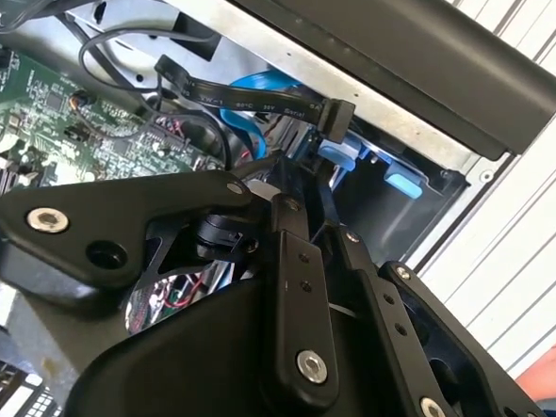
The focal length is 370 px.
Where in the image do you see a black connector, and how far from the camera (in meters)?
(334, 116), 0.123 meters

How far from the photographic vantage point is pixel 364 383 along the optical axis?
0.249 feet

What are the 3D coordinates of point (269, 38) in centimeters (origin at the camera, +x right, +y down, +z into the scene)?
(-0.3, -6.0, 13.0)

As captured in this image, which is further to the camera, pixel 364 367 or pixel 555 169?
pixel 555 169

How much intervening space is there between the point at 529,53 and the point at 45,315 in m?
0.34

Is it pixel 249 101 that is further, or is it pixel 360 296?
pixel 249 101

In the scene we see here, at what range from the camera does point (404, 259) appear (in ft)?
0.56

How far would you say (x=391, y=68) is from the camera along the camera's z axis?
130mm

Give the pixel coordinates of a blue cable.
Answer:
(263, 81)

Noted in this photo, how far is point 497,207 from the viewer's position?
1.063 ft

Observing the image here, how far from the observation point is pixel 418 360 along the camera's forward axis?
0.08 meters

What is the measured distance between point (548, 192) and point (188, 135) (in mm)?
310

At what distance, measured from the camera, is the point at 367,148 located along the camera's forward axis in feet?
0.59

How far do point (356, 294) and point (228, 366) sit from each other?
0.139 feet

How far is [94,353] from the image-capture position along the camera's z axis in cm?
6.5

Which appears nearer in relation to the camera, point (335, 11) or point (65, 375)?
point (65, 375)

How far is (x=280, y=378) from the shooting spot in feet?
0.20

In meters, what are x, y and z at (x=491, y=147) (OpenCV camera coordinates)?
(0.082, -0.023, 0.140)

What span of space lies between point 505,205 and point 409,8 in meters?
0.26
